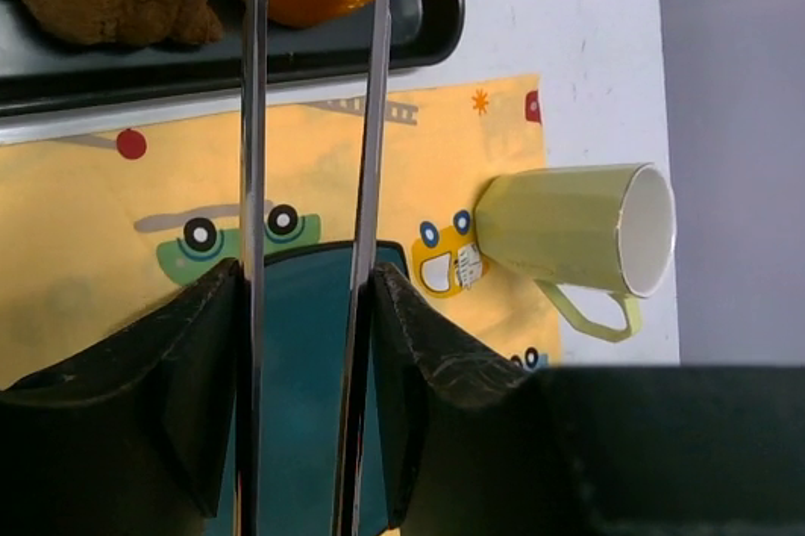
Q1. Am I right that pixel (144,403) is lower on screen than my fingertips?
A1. yes

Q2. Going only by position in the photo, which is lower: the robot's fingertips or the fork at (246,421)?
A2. the fork at (246,421)

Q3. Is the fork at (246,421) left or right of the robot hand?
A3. left

